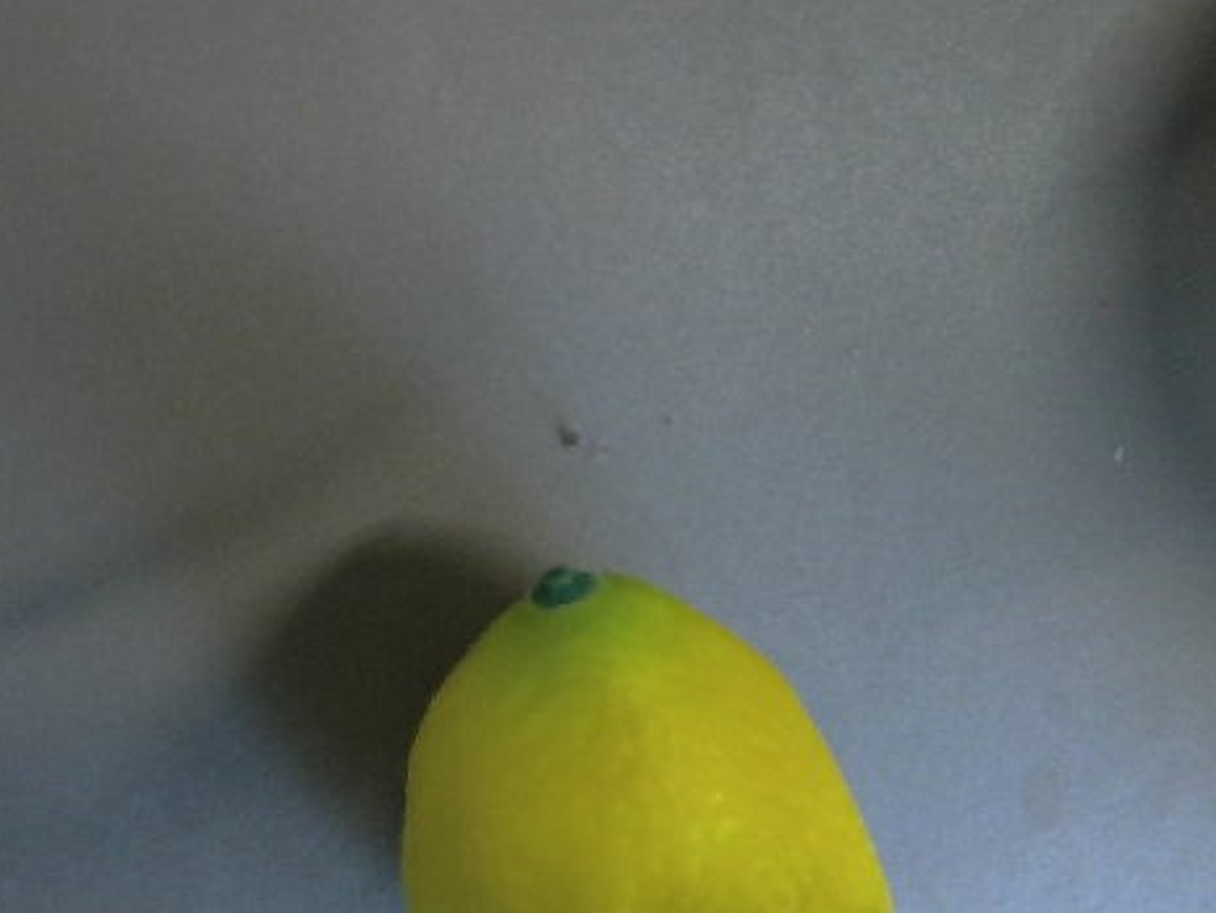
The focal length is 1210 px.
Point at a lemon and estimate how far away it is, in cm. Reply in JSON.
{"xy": [626, 780], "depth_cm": 13.8}
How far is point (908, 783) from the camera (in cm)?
20.9
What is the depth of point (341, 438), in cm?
17.9
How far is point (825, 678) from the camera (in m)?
0.20
